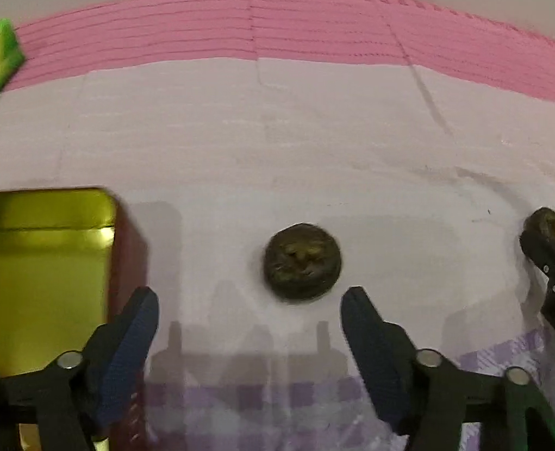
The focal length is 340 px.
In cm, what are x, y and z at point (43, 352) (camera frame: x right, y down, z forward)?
(-13.2, 7.7, 14.8)

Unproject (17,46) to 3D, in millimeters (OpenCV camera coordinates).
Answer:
(-277, -190, 239)

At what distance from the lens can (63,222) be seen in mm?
171

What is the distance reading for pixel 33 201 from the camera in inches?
5.74

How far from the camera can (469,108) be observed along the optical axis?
258 millimetres

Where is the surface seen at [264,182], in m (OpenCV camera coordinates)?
(-0.008, -0.027, 0.209)

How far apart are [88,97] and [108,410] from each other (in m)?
0.26

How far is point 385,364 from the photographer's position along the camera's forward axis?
80mm

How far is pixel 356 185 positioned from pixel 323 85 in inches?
3.82

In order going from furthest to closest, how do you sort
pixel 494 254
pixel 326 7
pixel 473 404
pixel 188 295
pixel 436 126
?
pixel 326 7 > pixel 436 126 > pixel 494 254 > pixel 188 295 > pixel 473 404

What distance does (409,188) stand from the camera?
8.46 inches

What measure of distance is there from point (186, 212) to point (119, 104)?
0.12 metres

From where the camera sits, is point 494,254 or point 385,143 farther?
point 385,143

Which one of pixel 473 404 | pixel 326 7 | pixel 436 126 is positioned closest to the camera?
pixel 473 404

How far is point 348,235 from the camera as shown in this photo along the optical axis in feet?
0.65

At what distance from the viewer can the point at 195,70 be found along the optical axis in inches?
9.94

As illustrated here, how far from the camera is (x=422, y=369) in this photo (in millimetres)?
74

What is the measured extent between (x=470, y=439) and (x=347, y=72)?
0.949ft

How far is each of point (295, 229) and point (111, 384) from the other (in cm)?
12.3

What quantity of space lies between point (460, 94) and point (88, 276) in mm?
335

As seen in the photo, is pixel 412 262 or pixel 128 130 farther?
pixel 128 130

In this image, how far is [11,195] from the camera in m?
0.14

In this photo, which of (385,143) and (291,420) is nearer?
(291,420)
